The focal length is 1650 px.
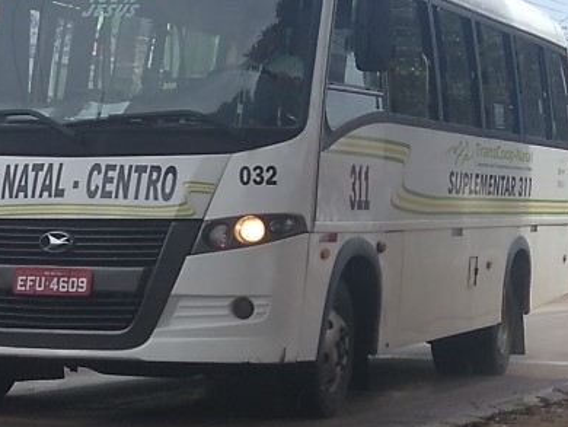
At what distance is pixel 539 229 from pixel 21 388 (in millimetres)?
5691

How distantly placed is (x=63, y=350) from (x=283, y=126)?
181cm

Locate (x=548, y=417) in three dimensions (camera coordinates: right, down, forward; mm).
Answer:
(1761, 1358, 11126)

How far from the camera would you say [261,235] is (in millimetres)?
9413

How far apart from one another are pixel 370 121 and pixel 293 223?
1548 mm

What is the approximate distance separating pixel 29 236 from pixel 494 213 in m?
5.64

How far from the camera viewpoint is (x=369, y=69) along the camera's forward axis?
1023cm

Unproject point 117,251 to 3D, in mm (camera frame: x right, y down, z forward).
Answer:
(-942, 214, 9324)

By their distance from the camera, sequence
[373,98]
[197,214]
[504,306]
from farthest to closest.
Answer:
[504,306], [373,98], [197,214]

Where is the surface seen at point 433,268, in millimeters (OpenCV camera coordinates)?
(1108, 410, 12341)

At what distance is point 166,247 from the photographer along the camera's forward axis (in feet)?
30.5

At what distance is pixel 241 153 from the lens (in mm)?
9406

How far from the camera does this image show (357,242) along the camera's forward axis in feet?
34.6

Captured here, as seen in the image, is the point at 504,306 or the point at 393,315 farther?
the point at 504,306

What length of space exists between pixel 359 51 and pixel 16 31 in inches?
82.8

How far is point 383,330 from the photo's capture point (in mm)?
11153

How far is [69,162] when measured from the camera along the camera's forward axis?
372 inches

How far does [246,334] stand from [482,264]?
4758 mm

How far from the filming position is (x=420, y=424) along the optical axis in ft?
35.2

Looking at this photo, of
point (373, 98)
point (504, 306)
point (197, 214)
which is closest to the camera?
point (197, 214)

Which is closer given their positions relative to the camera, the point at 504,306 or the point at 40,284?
the point at 40,284

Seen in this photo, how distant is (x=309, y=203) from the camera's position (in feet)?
31.7
